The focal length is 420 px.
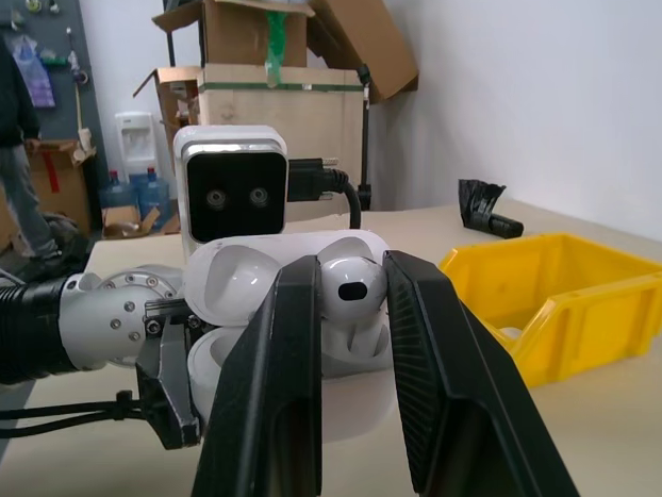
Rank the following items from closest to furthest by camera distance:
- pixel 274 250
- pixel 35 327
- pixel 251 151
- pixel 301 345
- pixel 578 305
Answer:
pixel 301 345
pixel 274 250
pixel 251 151
pixel 35 327
pixel 578 305

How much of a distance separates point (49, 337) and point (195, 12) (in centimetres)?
104.8

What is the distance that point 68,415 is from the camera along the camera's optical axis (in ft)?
0.888

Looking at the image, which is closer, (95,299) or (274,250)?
(274,250)

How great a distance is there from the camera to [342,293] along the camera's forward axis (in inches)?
3.66

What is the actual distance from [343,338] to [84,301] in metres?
0.180

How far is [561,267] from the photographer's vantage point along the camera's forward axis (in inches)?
17.22

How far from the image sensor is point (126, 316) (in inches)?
8.47

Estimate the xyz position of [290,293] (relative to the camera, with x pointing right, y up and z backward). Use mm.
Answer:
(-7, -8, -74)

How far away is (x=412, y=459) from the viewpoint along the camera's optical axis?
0.071 metres

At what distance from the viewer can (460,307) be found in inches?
2.82

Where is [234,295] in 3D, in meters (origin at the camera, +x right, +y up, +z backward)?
(-0.025, -0.012, -0.110)

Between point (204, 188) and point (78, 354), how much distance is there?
0.430ft

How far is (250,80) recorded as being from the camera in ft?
3.138

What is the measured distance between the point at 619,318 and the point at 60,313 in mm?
386

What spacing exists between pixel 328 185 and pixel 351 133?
919 millimetres

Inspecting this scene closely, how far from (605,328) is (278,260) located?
1.050 ft

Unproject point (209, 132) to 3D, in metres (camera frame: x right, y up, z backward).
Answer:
(-0.048, 0.046, -0.164)

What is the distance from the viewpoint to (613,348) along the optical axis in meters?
0.345

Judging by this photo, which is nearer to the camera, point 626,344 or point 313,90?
point 626,344

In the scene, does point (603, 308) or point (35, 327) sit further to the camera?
point (603, 308)

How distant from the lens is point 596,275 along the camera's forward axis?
405 millimetres

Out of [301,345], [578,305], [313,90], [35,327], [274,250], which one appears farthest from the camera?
[313,90]
